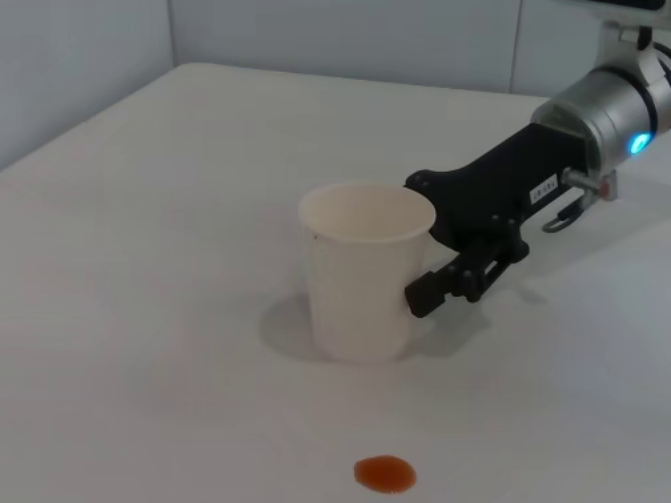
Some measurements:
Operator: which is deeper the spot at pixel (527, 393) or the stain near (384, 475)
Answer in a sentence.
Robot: The spot at pixel (527, 393) is further.
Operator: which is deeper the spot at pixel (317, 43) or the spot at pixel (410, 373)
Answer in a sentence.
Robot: The spot at pixel (317, 43) is further.
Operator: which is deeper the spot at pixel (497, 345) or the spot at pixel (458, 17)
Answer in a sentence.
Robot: The spot at pixel (458, 17) is further.
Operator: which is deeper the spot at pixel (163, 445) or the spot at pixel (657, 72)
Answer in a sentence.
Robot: The spot at pixel (657, 72) is further.
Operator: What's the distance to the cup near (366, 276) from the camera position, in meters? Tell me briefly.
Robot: Depth: 0.409 m.
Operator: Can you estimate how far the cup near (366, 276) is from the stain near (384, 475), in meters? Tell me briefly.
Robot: approx 0.100 m
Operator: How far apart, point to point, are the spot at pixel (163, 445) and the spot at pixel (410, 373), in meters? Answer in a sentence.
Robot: The distance is about 0.136 m.
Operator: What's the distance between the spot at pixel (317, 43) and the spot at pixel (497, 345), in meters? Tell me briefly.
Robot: Roughly 0.547 m in a straight line.
